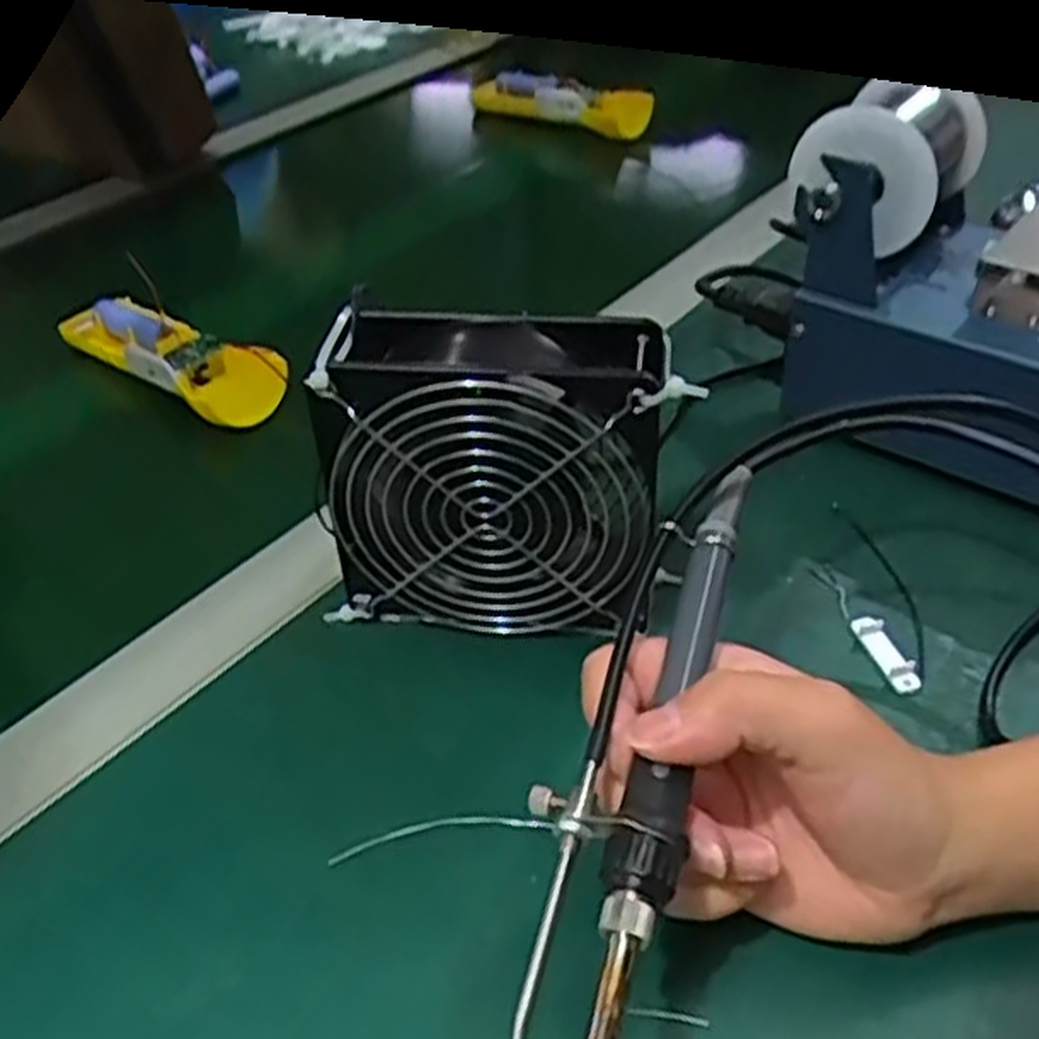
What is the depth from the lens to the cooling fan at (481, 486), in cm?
39.2
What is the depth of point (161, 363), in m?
0.559
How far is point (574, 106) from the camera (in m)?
0.838
